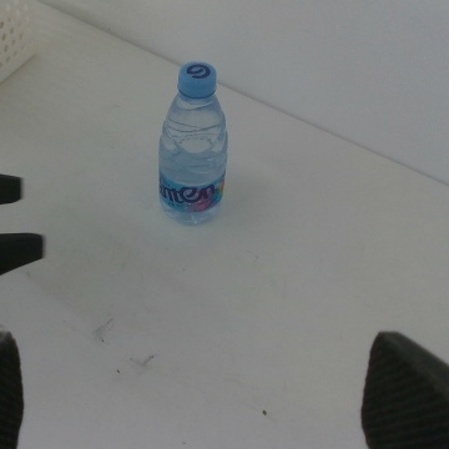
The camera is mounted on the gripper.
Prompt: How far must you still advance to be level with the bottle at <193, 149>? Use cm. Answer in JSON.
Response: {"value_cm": 38.4}

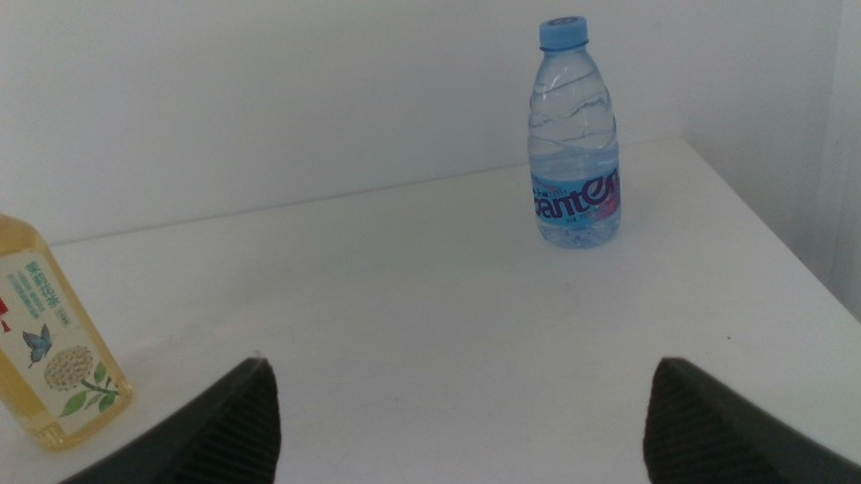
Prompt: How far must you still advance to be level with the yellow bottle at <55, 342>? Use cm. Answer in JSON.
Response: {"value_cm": 21.6}

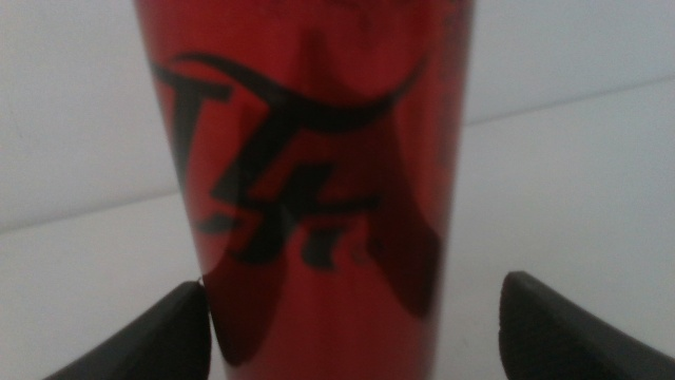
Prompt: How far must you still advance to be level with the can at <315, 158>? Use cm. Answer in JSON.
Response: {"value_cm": 0.6}

